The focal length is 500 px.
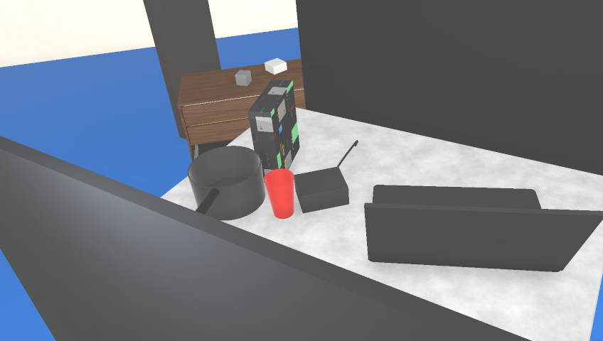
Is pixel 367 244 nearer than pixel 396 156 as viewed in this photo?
Yes

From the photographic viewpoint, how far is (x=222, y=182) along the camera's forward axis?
1250 millimetres

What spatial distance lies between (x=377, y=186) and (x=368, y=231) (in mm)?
303

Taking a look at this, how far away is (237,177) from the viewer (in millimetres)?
1262

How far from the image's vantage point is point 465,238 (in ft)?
2.807

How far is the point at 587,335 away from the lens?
81.5 cm

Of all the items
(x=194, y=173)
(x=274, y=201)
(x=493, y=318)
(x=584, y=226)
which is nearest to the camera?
(x=584, y=226)

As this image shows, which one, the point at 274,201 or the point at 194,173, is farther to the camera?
the point at 194,173

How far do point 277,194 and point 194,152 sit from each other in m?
1.248

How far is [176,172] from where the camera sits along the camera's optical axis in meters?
2.620

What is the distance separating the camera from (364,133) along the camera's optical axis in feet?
4.556

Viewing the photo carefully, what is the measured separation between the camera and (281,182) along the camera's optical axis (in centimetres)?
112.4

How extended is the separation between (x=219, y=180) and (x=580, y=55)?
0.921 metres

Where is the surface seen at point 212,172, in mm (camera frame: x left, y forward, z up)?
(219, 1235, -4)

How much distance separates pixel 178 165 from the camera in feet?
8.774

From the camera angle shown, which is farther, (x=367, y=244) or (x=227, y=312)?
(x=367, y=244)

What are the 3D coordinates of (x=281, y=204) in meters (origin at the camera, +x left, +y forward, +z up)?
(0.044, 1.091, -0.075)

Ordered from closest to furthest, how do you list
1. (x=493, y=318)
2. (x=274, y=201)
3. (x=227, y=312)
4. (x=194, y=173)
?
1. (x=227, y=312)
2. (x=493, y=318)
3. (x=274, y=201)
4. (x=194, y=173)

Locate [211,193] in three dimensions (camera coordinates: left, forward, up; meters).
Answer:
(0.190, 1.056, -0.049)

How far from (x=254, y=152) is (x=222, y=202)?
152 mm

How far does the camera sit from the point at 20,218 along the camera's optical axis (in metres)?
0.766

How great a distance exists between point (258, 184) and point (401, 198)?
325mm

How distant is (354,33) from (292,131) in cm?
40.9
